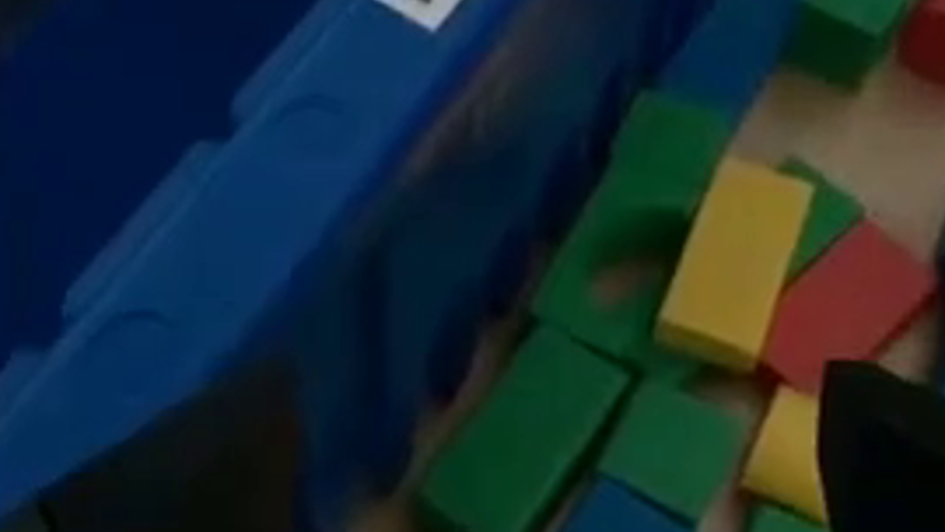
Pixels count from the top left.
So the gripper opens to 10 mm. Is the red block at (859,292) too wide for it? yep
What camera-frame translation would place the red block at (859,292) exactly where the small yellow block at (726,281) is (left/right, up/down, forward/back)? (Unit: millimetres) left 42 mm / up 4 mm / back 15 mm
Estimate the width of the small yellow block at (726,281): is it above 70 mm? nope
